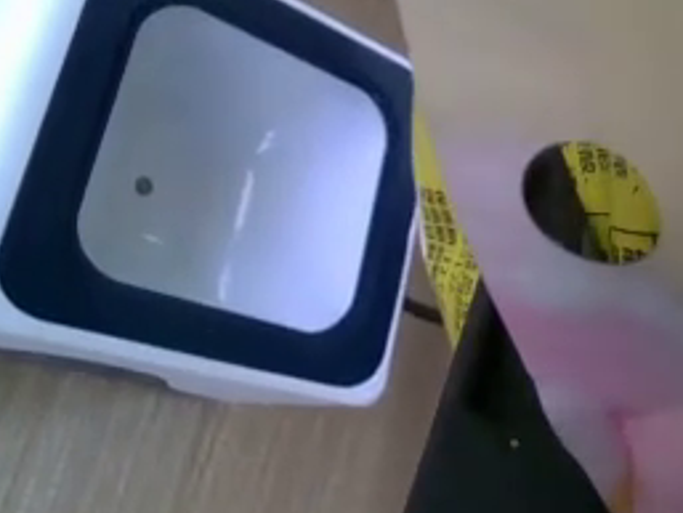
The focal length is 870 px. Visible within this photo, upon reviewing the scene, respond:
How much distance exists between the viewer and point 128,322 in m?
0.15

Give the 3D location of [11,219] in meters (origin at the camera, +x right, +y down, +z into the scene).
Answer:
(-0.047, -0.006, 0.140)

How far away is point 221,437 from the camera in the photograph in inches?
9.25

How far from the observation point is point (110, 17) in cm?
15.0

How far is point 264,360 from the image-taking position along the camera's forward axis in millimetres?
162

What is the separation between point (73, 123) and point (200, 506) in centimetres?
12.0

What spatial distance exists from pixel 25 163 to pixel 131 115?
0.02 m

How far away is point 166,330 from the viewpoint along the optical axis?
15.1 centimetres

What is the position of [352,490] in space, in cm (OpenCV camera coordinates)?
(0.4, 6.8, 26.2)

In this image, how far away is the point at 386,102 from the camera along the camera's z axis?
0.598ft

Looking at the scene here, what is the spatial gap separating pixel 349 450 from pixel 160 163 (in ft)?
0.44

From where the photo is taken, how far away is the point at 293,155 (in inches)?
6.59

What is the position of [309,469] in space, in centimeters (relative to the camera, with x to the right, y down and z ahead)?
(-0.8, 5.9, 25.2)

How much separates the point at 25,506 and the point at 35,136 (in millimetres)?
100

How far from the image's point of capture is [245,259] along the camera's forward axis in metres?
0.16

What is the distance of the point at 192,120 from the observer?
0.16 metres

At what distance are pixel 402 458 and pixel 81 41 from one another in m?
0.17
